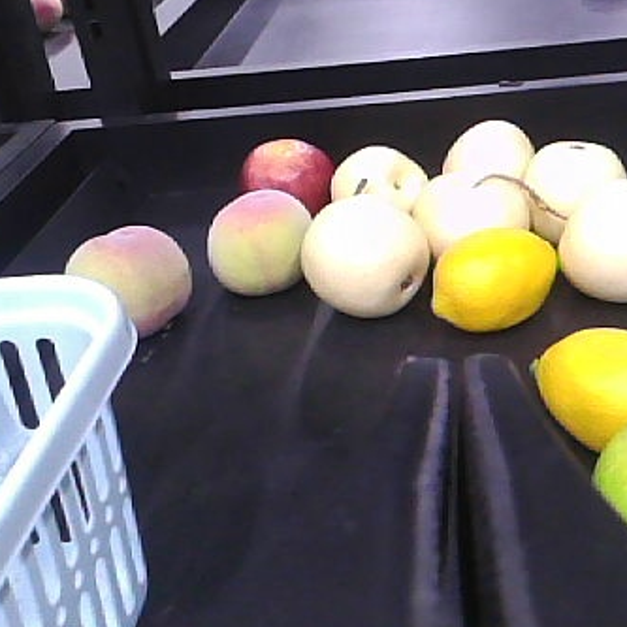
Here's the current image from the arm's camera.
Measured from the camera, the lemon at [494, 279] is 59 cm away.
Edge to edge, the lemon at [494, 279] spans 8 cm.
